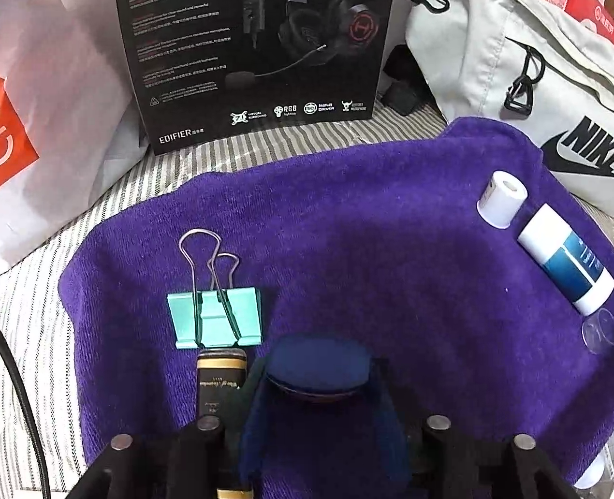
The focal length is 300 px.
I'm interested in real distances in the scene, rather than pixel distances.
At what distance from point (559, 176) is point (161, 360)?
1.191ft

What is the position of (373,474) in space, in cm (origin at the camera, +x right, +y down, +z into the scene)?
(2.7, 9.1, 9.3)

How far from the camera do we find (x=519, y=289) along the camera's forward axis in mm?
149

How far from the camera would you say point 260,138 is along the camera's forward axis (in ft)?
0.81

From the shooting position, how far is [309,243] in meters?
0.17

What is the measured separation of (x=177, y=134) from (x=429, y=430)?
26.4 cm

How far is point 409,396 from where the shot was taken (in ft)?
0.27

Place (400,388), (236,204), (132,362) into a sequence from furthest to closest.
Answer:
(236,204), (132,362), (400,388)

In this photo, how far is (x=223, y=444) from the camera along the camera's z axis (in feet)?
0.21

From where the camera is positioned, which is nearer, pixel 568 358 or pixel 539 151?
pixel 568 358

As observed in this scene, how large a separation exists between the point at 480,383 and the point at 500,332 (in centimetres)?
3.3

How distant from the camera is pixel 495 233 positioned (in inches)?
6.97

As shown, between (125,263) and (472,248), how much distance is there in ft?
0.66

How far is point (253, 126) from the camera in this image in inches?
9.76

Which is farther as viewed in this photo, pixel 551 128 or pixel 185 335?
pixel 551 128

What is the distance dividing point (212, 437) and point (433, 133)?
0.31 meters

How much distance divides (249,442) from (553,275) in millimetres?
199

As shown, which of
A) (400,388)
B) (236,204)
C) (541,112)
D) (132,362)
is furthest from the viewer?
(541,112)

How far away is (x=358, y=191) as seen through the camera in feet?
0.59

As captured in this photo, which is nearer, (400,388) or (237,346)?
(400,388)

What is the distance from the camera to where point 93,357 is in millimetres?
95

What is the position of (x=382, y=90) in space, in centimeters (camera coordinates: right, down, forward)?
(8.6, -19.4, 31.2)

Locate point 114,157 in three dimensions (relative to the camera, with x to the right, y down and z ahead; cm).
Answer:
(-15.8, -8.1, 20.0)
